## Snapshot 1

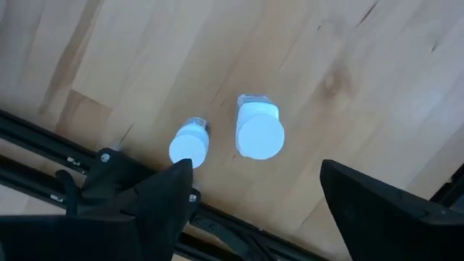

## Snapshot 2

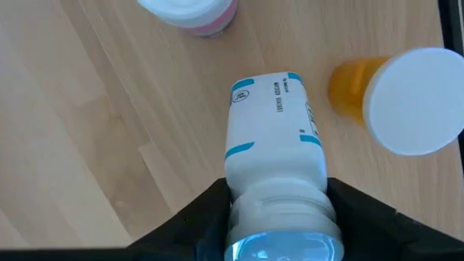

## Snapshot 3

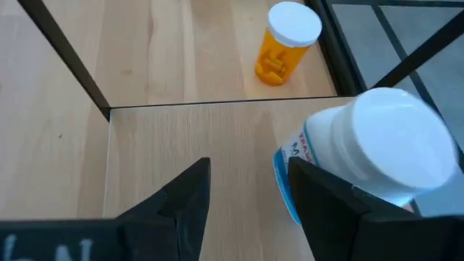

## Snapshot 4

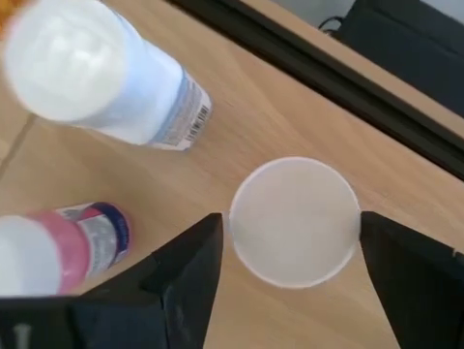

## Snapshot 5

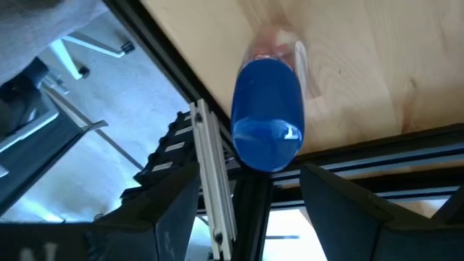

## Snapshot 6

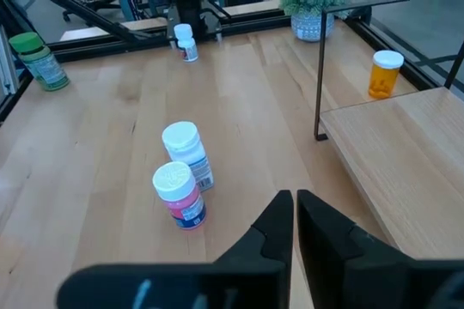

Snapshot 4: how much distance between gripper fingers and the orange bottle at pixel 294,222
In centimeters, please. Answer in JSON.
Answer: {"answer_cm": 0.7}
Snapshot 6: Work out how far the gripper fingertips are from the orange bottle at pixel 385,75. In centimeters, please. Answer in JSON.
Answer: {"answer_cm": 38.9}
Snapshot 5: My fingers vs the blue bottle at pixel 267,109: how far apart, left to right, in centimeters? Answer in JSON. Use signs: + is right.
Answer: {"right_cm": 0.7}
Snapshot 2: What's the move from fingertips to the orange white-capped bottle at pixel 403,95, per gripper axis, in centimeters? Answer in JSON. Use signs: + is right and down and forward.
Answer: {"right_cm": 5.2, "down_cm": -3.8, "forward_cm": 1.3}
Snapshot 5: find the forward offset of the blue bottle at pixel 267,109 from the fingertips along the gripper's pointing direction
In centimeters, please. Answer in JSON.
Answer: {"answer_cm": 1.0}
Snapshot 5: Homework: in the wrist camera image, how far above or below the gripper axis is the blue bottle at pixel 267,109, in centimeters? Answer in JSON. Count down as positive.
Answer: {"down_cm": -2.6}
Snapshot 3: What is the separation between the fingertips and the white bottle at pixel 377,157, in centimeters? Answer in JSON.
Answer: {"answer_cm": 5.1}
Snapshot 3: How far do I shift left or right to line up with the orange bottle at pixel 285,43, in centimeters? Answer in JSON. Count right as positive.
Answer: {"right_cm": 3.3}
